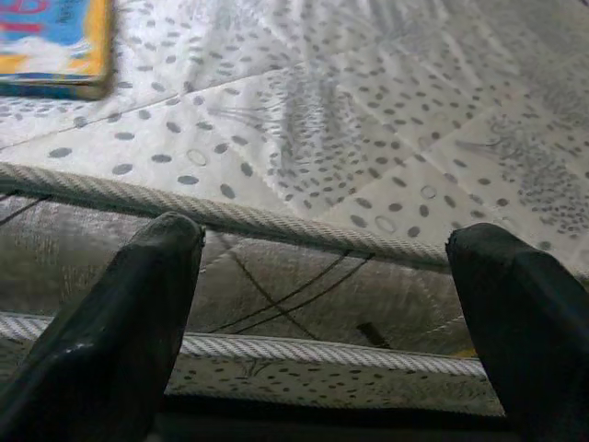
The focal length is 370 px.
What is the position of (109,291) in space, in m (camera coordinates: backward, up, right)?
(-0.061, -0.012, -0.031)

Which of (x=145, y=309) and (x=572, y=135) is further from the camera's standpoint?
(x=572, y=135)

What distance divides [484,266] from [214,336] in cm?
14.2

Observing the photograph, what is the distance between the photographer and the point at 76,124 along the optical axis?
6.97 inches

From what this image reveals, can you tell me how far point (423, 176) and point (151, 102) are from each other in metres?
0.160

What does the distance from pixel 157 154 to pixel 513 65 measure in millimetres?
359

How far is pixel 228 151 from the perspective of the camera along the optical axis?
0.192m

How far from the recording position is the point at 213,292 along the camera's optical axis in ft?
0.569

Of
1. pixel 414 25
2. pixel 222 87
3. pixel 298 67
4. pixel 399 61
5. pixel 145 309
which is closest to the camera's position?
pixel 145 309

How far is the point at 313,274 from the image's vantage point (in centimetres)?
17.7

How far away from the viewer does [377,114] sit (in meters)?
0.249

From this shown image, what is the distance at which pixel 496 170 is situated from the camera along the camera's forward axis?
0.246 meters

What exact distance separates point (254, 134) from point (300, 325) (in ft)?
0.343

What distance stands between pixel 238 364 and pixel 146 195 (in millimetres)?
123

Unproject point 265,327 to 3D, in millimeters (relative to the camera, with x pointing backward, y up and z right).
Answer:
(-188, -56, -16)

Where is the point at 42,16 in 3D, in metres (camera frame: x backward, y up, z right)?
(-0.214, 0.115, -0.146)

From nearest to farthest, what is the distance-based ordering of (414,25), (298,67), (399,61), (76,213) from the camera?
(76,213)
(298,67)
(399,61)
(414,25)

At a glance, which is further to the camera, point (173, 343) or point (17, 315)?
point (17, 315)

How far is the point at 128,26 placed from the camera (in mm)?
236

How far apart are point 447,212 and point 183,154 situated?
0.475ft

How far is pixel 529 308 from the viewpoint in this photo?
6.7 cm

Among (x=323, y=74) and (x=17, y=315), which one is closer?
(x=17, y=315)

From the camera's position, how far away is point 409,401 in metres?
0.311
